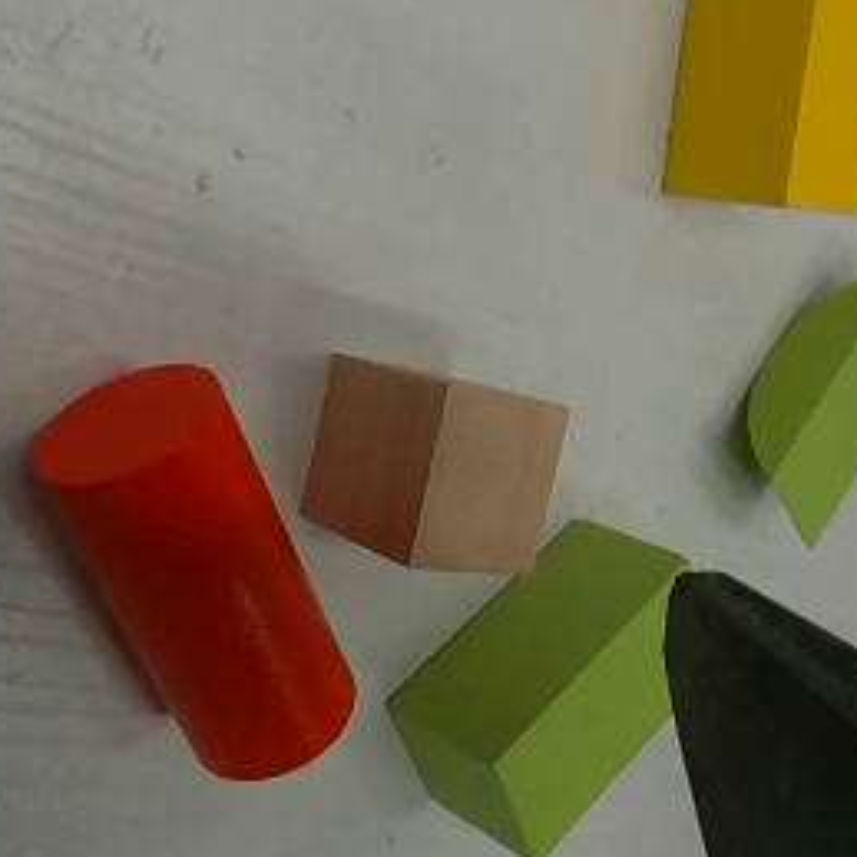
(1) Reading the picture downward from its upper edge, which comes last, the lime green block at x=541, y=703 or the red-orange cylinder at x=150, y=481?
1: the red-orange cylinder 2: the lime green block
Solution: 2
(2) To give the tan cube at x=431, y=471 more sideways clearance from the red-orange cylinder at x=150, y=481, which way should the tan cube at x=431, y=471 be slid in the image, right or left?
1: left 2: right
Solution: 2
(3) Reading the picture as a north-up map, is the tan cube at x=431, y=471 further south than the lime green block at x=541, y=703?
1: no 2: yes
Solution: 1
